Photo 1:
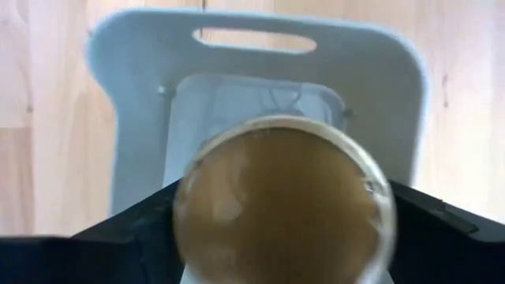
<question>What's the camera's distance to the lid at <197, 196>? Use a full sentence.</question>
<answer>The estimated depth of the lid at <197, 196> from the camera is 0.071 metres.</answer>
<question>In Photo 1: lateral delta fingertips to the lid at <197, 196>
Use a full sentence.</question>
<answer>The left-right offset of the lid at <197, 196> with respect to the end effector is 0.026 metres to the left.</answer>
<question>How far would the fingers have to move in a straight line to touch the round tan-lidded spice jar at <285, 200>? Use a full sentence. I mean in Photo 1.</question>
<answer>Measured at the fingertips, my distance to the round tan-lidded spice jar at <285, 200> is 0.041 metres.</answer>
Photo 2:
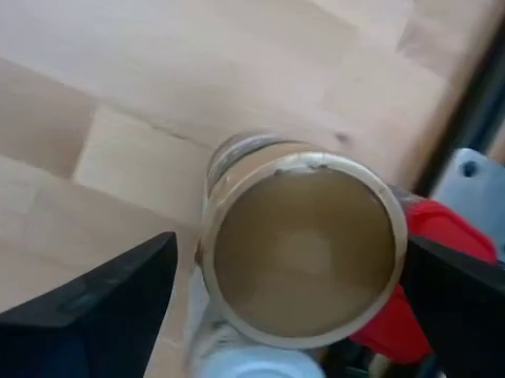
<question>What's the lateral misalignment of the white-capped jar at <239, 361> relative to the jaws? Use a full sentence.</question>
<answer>To be in line with the white-capped jar at <239, 361>, the fingertips should slide 0.017 metres to the left.</answer>
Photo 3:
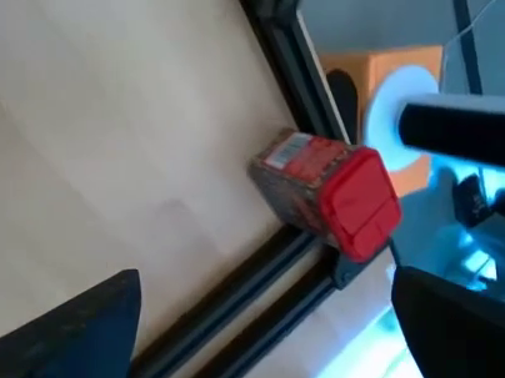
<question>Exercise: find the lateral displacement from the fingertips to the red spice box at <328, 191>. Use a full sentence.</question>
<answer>With respect to the gripper tips, the lateral displacement of the red spice box at <328, 191> is 0.048 metres to the right.</answer>
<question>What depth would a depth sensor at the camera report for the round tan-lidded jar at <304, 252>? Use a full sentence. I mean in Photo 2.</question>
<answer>The distance from the camera to the round tan-lidded jar at <304, 252> is 0.102 metres.</answer>
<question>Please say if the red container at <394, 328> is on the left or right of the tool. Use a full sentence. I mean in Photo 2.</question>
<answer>Horizontally, the red container at <394, 328> is offset from the gripper to the right.</answer>
